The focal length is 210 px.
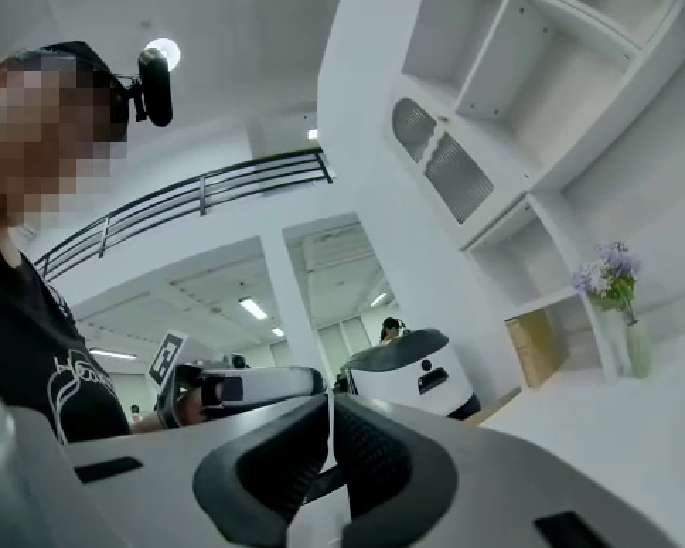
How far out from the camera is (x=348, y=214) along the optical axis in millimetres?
2268

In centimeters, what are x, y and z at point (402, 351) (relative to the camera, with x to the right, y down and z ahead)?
(28.4, 36.1, 93.9)

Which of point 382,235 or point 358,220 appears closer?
point 382,235

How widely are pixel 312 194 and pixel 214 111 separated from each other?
193.0 cm

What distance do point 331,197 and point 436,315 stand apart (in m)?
1.637

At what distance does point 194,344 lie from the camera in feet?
0.595

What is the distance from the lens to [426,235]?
1.284 metres

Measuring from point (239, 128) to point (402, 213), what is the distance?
2.789m

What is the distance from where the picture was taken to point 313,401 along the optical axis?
0.305ft

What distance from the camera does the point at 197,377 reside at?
0.157m

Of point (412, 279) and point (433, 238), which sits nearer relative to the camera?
point (433, 238)

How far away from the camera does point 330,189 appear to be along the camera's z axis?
2348 mm

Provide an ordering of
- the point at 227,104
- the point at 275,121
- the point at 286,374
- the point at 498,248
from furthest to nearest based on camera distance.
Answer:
the point at 275,121 → the point at 227,104 → the point at 498,248 → the point at 286,374

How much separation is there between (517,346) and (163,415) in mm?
819

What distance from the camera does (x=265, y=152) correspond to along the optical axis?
3.081m

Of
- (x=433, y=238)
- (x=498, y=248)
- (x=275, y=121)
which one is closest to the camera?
(x=498, y=248)

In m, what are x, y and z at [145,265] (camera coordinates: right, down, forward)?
(-2.008, -0.125, 1.686)

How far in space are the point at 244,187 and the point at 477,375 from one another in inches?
121.03

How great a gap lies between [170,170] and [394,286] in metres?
3.620

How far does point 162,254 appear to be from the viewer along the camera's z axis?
175.7cm

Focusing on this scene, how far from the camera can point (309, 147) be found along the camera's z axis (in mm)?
3205

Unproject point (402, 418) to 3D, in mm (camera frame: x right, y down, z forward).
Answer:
(25, 58, 74)

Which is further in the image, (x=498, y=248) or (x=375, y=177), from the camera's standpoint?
(x=375, y=177)
